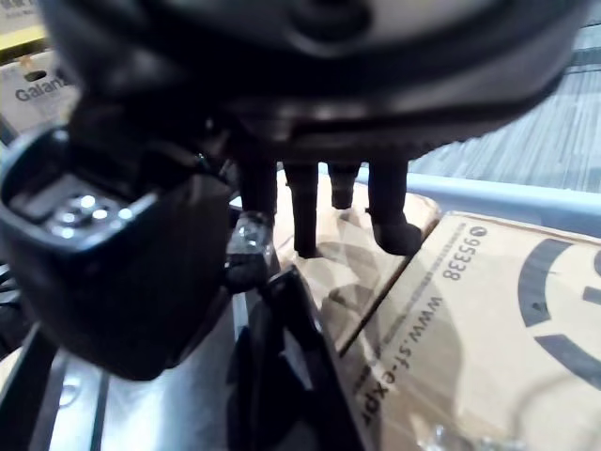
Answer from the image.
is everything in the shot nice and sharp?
no, the image is soft and the black parts closest to the camera are blurry.

So how far away from us is the cardboard boxes at (488, 319) in this picture in centimeters? Answer in JSON.
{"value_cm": 11.8}

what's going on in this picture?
a close-up of black robot hand parts with dark fingers hanging over some brown cardboard boxes with printing on them.

